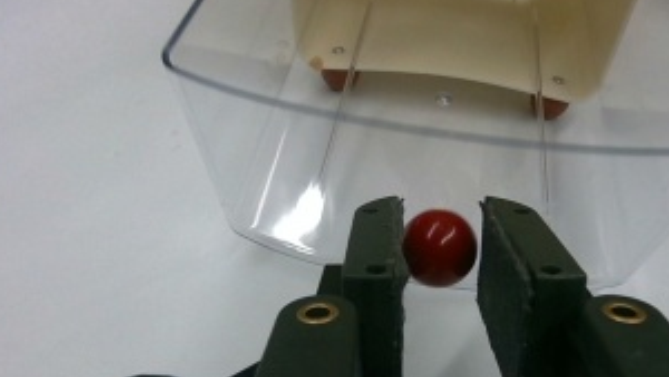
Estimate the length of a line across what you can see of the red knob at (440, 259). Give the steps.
Real size ≈ 1.7 cm
Endpoints: (440, 210), (440, 286)
Size in the image = 286 - 210 = 76 px
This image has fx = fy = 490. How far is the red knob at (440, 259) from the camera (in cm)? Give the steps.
Depth = focal length · real size / size in the image = 490 · 1.7 / 76 = 11.0 cm
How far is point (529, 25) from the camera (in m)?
0.23
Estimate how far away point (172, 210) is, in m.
0.16
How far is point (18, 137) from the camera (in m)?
0.18
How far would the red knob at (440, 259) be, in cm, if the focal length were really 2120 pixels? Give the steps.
Depth = focal length · real size / size in the image = 2120 · 1.7 / 76 = 47.4 cm
